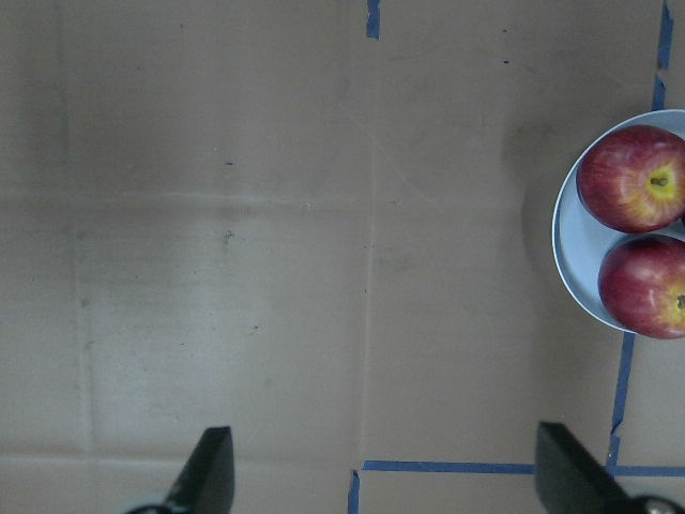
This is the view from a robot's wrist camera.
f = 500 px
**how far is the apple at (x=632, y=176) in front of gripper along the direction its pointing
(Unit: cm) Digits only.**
19.5

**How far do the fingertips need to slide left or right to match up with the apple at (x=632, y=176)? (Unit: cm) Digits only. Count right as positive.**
18.5

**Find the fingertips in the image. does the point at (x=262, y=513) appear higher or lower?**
lower

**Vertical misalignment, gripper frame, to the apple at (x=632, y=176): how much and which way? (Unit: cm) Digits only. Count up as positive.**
9.5

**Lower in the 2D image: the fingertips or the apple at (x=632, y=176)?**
the fingertips

